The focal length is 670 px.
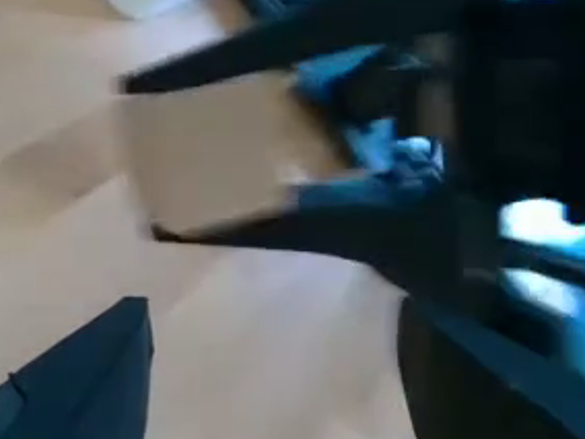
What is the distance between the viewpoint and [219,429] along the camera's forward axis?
17.07 inches

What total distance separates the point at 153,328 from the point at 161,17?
0.890 ft

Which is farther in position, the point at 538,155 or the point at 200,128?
the point at 538,155

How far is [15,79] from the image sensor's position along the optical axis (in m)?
0.431

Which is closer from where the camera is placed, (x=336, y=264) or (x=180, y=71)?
(x=180, y=71)

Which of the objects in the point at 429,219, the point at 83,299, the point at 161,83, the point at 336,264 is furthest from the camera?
the point at 336,264

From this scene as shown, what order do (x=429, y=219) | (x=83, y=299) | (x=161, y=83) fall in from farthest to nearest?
(x=83, y=299)
(x=429, y=219)
(x=161, y=83)

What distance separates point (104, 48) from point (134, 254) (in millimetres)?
168

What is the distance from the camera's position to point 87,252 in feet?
1.369

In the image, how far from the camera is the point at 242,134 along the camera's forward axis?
0.155 metres

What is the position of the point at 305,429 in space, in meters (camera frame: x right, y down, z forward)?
(0.008, 0.150, 0.482)

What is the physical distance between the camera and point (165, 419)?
0.410 m

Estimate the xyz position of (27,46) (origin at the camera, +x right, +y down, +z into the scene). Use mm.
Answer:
(-186, -122, 448)

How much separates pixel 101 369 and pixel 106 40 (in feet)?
1.534

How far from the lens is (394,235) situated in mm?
173

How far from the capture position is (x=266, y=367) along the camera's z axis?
1.575ft

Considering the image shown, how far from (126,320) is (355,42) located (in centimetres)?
9.7

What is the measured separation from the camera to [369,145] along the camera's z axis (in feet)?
2.068

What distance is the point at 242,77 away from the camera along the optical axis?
0.157 meters

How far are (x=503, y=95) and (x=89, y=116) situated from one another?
1.143 feet

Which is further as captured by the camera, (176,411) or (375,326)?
(375,326)

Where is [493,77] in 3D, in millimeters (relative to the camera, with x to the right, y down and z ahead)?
(50, -36, 176)

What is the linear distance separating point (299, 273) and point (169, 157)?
399 mm
